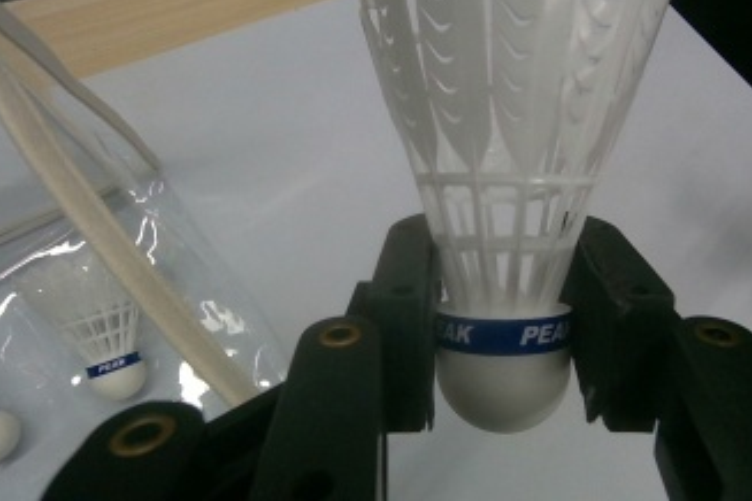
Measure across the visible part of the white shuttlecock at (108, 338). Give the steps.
Actual size ≈ 8.1 cm
Endpoints: (48, 260), (142, 382)
Size in pixels = √((142 - 48)² + (382 - 260)²) = 154 px
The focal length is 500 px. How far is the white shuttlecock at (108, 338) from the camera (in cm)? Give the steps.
Distance = focal length × actual size / size in pixels = 500 × 8.1 / 154 = 26.3 cm
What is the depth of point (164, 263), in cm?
31.5
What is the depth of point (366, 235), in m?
0.363
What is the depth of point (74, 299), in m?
0.259
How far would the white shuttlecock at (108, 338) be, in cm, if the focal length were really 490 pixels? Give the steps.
Distance = focal length × actual size / size in pixels = 490 × 8.1 / 154 = 25.8 cm
